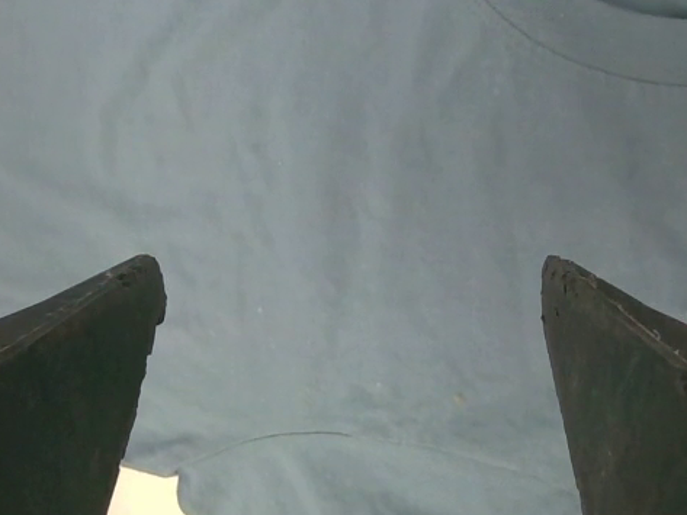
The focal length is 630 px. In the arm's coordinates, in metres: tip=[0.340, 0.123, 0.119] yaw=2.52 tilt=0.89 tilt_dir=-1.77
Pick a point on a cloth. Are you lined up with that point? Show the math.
Cloth: pixel (360, 76)
Going straight down, the gripper lands at: (474, 221)
Gap right in the picture ≈ -0.048 m
Gap up in the picture ≈ 0.057 m
Picture right, in the arm's axes = (cos(yaw), sin(yaw)) = (cos(2.52), sin(2.52)) = (-0.813, 0.582)
Picture up, in the arm's axes = (-sin(yaw), cos(yaw)) = (-0.582, -0.813)
Move = gap right × picture right + gap up × picture up = -0.048 × (-0.813, 0.582) + 0.057 × (-0.582, -0.813) = (0.006, -0.074) m
Goal = tip + move = (0.340, 0.123) + (0.006, -0.074) = (0.346, 0.049) m
Distance to move = √(0.006² + (-0.074)²) = 0.074 m
Lined up (within 0.02 m)? 0.074 ≥ 0.02, so no
